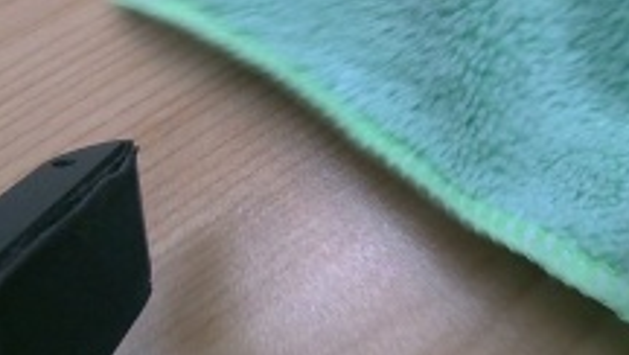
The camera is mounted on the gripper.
range to the surface at (85,330): 0.079 metres
the surface at (318,88) depth estimate: 0.104 metres
viewer distance to the surface at (461,216): 0.098 metres
the surface at (10,59) z-depth: 0.135 metres
the surface at (170,48) camera depth: 0.130 metres
distance from camera to the surface at (374,193): 0.111 metres
the surface at (531,336) z distance from camera: 0.099 metres
